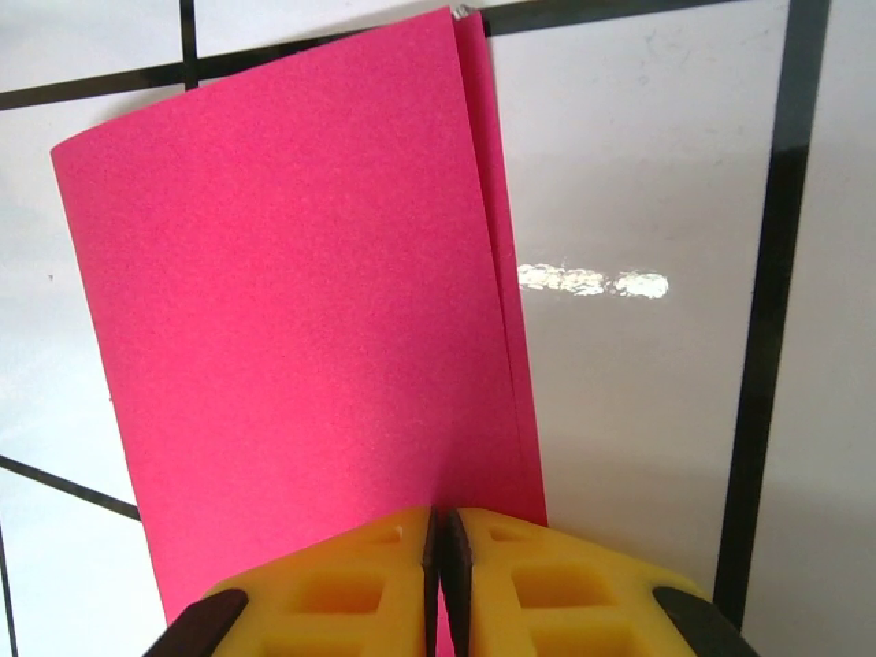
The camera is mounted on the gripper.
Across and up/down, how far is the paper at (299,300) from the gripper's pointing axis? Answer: left: 1.0in, up: 1.4in
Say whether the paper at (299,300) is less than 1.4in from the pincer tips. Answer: no
